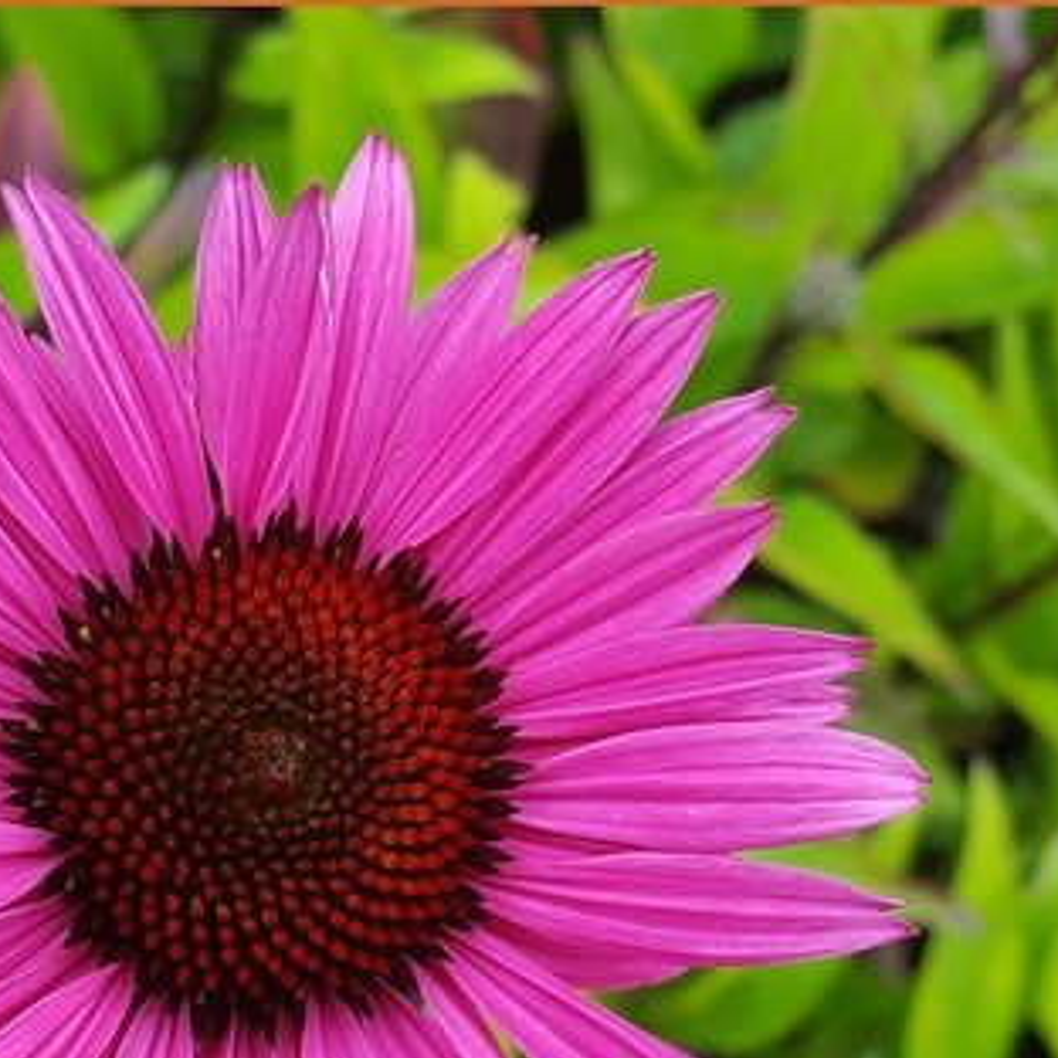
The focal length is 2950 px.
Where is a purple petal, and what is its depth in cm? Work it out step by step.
Position in the image: (686, 907)
Endpoints: (486, 886), (910, 927)
Apparent size = sqrt((910 - 486)^2 + (927 - 886)^2) = 426 px
Physical size: about 3.0 cm
Depth = focal length * physical size / apparent size = 2950 * 3.0 / 426 = 20.8 cm
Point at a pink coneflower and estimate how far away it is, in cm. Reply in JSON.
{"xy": [225, 771], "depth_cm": 22.8}
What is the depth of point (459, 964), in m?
0.226
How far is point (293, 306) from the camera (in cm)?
21.0
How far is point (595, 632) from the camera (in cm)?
22.0
